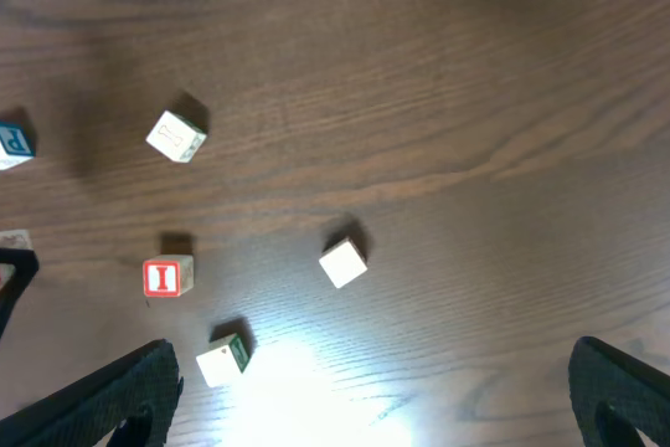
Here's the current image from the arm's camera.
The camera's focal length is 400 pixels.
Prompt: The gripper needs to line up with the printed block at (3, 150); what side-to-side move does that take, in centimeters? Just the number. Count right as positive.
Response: -29.7

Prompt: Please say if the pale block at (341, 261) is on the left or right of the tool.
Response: left

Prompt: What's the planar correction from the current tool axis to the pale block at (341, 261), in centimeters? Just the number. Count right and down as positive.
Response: -2.3, 10.0

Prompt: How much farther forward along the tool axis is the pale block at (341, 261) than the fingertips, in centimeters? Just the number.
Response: 22.3

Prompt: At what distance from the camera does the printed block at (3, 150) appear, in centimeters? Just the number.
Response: 32.4

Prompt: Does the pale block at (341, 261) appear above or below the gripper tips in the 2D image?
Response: above

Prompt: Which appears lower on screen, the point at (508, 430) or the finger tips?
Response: the point at (508, 430)

